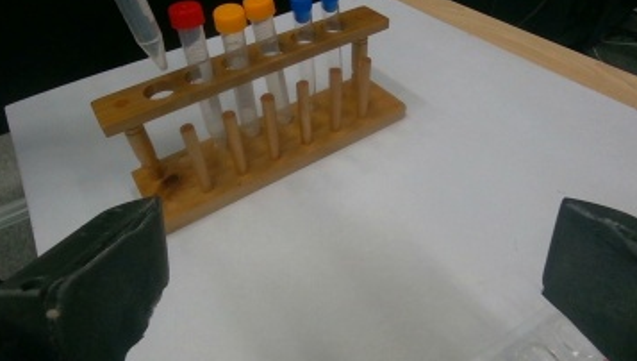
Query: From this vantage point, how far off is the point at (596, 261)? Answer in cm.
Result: 7.2 cm
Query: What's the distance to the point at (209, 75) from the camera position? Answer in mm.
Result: 275 mm
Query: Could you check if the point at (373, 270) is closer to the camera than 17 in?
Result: Yes
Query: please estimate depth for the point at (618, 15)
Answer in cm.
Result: 150.0 cm
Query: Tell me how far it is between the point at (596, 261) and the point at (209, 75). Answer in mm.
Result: 256 mm
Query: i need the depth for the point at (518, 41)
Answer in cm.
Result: 49.9 cm
